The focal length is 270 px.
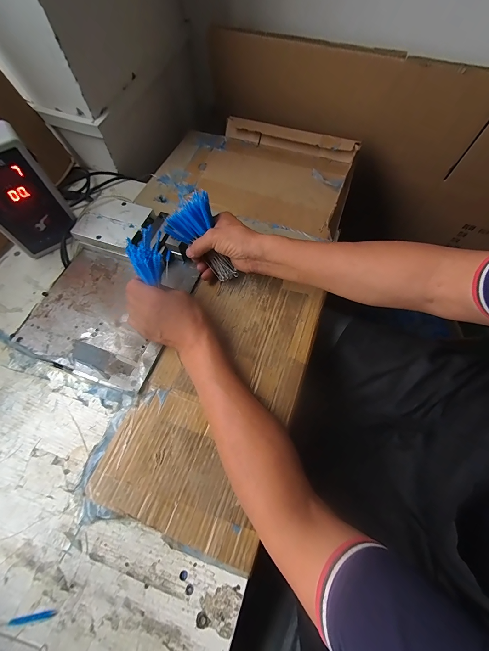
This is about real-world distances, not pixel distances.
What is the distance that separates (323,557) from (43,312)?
0.501m

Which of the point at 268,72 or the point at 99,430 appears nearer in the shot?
the point at 99,430

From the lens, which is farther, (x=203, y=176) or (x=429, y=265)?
(x=203, y=176)

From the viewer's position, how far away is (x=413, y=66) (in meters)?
0.501

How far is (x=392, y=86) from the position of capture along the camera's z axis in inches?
21.05

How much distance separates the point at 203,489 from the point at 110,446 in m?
0.135

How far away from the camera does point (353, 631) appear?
0.643 ft

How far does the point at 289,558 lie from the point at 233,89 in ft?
2.986

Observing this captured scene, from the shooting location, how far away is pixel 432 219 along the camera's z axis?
30.40 inches

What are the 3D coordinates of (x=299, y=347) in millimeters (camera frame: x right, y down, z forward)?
(85, 34, 417)

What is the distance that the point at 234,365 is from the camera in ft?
1.271

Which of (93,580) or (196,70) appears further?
(196,70)

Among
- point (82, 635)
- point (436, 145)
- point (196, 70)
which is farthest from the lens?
point (196, 70)

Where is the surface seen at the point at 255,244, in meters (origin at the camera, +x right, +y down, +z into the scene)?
(0.015, -0.114, 0.380)

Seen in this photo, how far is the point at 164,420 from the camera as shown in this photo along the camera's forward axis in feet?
1.223

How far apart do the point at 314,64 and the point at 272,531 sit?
80.5 centimetres

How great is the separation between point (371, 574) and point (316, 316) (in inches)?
12.27

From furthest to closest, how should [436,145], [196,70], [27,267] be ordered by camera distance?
[196,70] > [436,145] > [27,267]

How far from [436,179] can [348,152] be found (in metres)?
0.255

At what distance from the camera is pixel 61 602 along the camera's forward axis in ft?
0.964

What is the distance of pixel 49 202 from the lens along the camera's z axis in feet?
1.473

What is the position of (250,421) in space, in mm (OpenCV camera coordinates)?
(7, 112, 315)

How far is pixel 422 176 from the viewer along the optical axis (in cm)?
67.0
